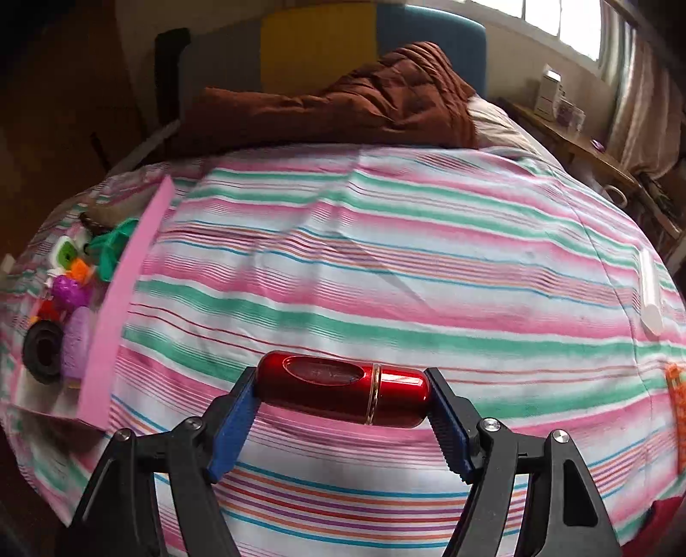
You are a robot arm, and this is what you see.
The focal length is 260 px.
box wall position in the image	(120,300)
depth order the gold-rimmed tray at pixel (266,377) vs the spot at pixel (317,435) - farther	Not found.
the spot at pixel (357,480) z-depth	4.5 inches.
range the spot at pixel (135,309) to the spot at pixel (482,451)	9.7 inches.
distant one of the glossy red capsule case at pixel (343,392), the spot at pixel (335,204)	The spot at pixel (335,204).
